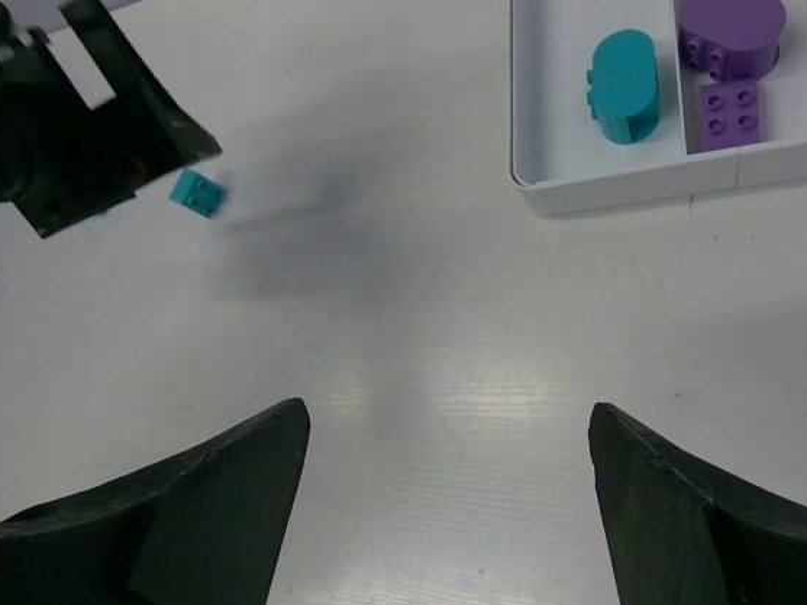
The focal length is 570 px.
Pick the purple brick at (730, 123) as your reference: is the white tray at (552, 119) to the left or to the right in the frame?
left
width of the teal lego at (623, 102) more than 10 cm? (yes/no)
no
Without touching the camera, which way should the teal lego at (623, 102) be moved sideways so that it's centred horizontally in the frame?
left
